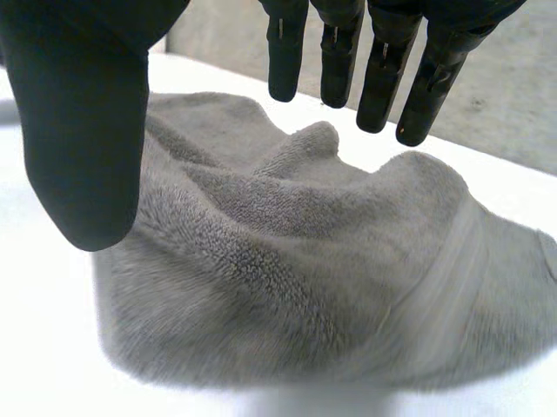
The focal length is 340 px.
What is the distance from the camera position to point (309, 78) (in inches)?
29.60

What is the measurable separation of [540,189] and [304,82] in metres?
0.487

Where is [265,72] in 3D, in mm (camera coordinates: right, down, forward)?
(-25, -314, 807)

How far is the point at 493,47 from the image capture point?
1.821ft

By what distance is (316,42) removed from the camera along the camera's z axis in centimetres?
71.4

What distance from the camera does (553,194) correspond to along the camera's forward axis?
519 mm

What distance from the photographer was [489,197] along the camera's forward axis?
0.488 metres

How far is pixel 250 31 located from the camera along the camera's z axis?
79.2 cm

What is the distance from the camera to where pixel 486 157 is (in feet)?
1.951

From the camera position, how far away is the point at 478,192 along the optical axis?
1.626 ft

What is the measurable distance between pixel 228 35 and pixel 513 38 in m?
0.590

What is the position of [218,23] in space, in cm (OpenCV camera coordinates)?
(-14.0, -44.7, 83.2)

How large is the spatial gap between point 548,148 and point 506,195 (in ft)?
0.491

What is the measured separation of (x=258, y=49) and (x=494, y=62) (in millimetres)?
484

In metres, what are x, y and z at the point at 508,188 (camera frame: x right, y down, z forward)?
(0.354, -0.025, 0.516)

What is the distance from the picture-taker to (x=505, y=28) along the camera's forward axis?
0.539m

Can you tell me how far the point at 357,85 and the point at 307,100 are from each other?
4.20 inches

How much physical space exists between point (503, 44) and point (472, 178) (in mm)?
229
